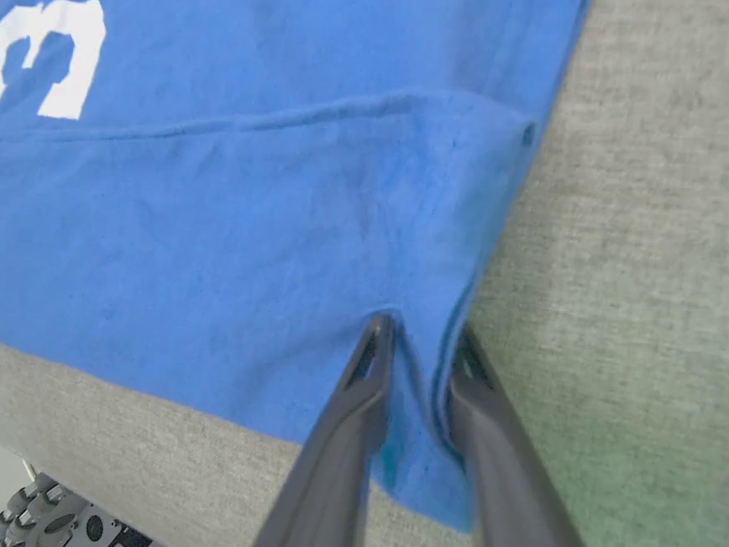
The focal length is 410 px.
measured distance the garment @ (221, 224) to the surface at (350, 101)	55 millimeters.
measured distance the surface at (685, 6) to the surface at (707, 418)	99 millimeters.
measured distance the surface at (176, 258) to the surface at (151, 348)	31 millimeters.
measured distance the surface at (327, 221) to the surface at (211, 176)	47 millimeters.
lens-to-garment @ (221, 224) distance	135 millimeters.
camera depth of the surface at (327, 221)	117 millimeters.
